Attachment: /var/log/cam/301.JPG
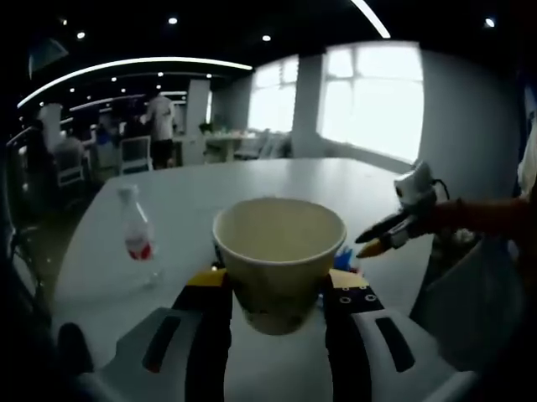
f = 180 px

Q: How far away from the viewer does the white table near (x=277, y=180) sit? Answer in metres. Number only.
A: 0.88
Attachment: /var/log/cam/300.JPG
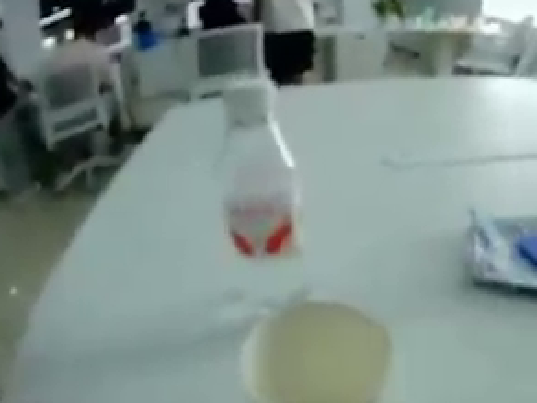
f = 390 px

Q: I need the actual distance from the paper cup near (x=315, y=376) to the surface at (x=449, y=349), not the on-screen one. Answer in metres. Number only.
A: 0.13
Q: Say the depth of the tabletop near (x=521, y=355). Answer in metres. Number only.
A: 0.21
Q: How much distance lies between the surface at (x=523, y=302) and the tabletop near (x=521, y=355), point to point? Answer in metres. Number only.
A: 0.06
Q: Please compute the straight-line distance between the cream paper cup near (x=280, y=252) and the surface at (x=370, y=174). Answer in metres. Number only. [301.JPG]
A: 1.48
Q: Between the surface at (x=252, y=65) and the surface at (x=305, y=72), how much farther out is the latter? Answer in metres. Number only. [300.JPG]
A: 0.39
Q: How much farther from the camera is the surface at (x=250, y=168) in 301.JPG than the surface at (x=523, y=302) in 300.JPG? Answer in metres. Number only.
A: 0.82
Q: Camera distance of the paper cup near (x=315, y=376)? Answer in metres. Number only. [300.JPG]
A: 0.17
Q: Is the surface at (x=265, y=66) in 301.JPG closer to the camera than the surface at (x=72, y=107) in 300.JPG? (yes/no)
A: no
